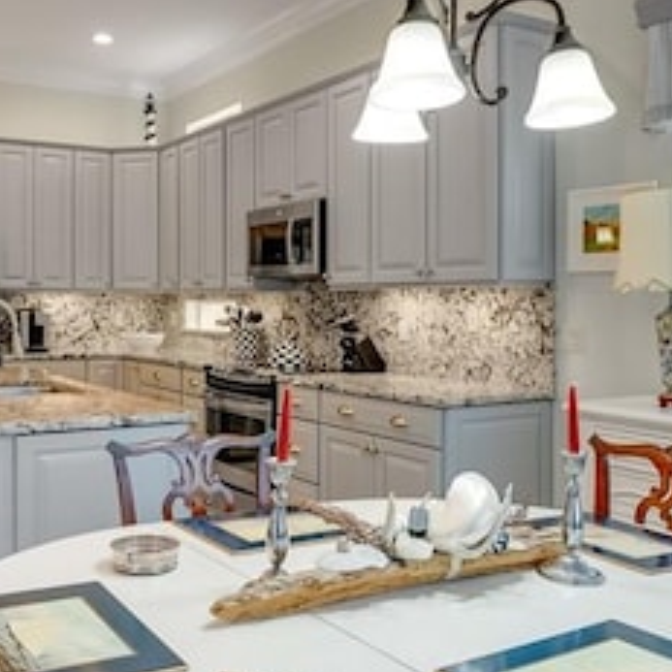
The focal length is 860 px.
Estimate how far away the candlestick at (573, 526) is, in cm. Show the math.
Edge pixels: (584, 452), (558, 583)
Real size ≈ 25.3 cm
Apparent size = √((584 − 558)² + (583 − 452)²) = 134 px
Distance = focal length × real size / apparent size = 860 × 25.3 / 134 = 162.4 cm
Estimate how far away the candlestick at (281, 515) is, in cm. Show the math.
Edge pixels: (281, 456), (277, 575)
Real size ≈ 21.3 cm
Apparent size = √((281 − 277)² + (575 − 456)²) = 119 px
Distance = focal length × real size / apparent size = 860 × 21.3 / 119 = 153.9 cm
